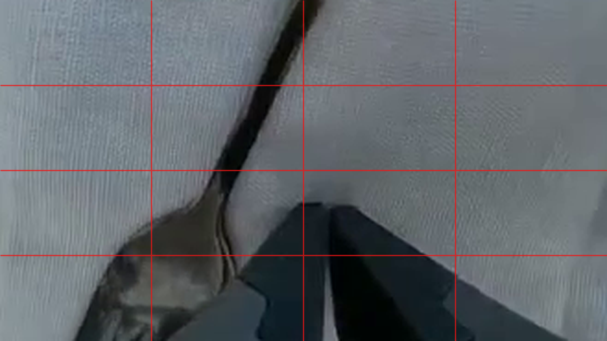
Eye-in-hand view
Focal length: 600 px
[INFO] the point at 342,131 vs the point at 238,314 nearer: The point at 238,314.
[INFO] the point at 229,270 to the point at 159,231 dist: 0.6 inches.
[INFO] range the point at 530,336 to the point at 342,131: 2.2 inches.
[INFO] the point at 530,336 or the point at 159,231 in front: The point at 530,336.
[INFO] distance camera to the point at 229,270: 4.6 inches.
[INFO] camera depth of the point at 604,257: 4.7 inches.
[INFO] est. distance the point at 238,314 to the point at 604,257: 3.3 inches.
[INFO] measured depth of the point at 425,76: 4.3 inches.
